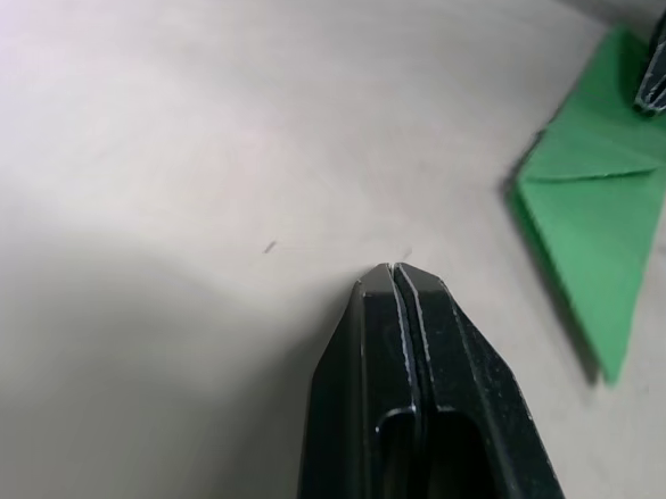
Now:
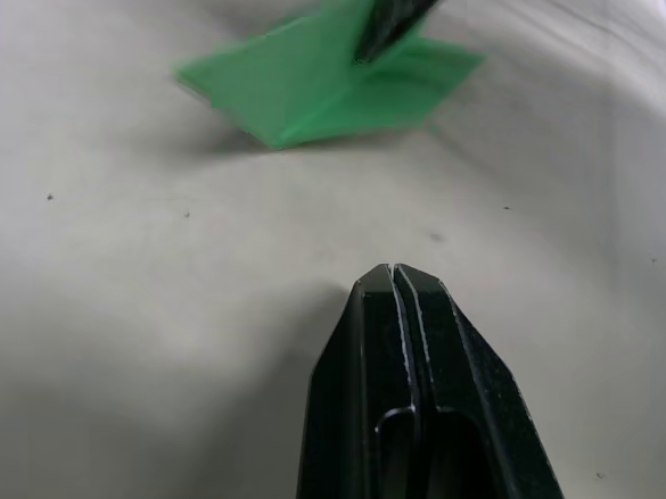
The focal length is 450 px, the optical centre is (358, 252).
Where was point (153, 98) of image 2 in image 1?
[341, 91]
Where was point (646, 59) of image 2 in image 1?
out of view
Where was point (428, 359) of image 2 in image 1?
on the gripper
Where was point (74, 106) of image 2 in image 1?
[263, 111]
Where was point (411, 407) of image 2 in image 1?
on the gripper
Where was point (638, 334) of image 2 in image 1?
out of view
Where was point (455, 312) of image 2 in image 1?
on the gripper
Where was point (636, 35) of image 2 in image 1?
out of view
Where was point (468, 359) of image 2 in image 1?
on the gripper
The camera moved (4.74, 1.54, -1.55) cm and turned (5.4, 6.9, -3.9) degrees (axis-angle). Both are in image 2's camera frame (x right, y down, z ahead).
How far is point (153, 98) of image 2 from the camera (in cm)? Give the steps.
Match in image 1: (341, 91)
Lens distortion: small
With the camera's turn undone = (341, 91) rotated by (-5.4, -6.9, 3.9) degrees = (297, 133)
Shift in x = 297 − 153 = 144 px
Pixels from centre = 297 − 358 = -61 px
Depth = (focal length × move right − pixels from centre × move ahead) / shift = (450 × 4.74 − (-61) × (-1.55)) / 144 = (2133 − 94.55) / 144 = 2038.45 / 144 = 14.2 cm
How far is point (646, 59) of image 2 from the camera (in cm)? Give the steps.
Match in image 1: out of view, so can't triangulate
Depth by eye ≈ 27.9 cm
